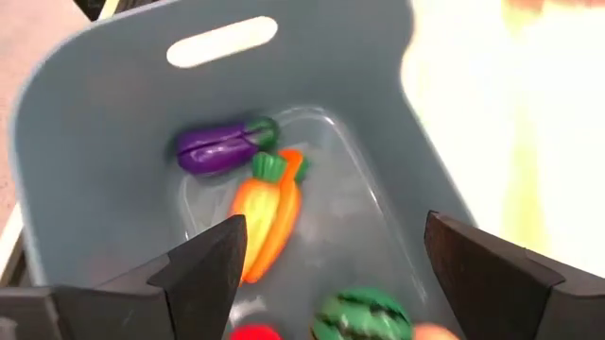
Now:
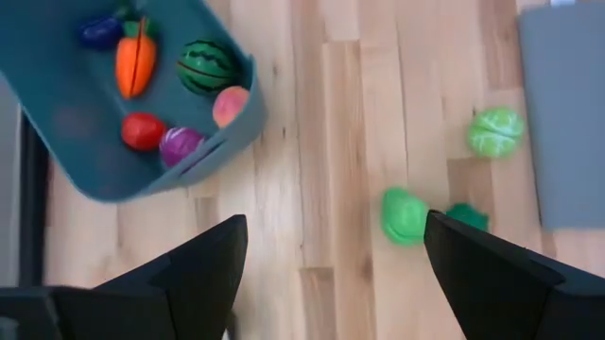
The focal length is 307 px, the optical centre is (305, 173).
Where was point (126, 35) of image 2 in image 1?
[260, 175]
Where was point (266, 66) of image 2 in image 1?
hidden
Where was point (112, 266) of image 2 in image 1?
out of view
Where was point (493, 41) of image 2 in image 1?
out of view
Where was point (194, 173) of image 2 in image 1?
out of view
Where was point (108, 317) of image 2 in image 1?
on the gripper
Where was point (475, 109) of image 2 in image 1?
out of view
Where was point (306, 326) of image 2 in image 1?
out of view
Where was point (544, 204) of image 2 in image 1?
out of view
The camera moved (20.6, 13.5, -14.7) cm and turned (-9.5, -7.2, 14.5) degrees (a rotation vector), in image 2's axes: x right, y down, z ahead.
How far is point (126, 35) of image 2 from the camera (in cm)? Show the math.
Same point in image 1: (260, 175)
Lens distortion: small
With the camera's turn undone = (260, 175) rotated by (9.5, 7.2, -14.5) degrees = (294, 131)
Parallax in x = 294 - 126 = 168 px
Pixels from centre = 294 - 305 = -11 px
Depth = (focal length * move right - pixels from centre * move ahead) / parallax = (307 * 20.6 - (-11) * (-14.7)) / 168 = (6324.2 - 161.7) / 168 = 6162.5 / 168 = 36.7 cm
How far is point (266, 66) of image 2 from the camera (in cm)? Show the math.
Same point in image 1: hidden, so can't triangulate
Depth: about 37.1 cm
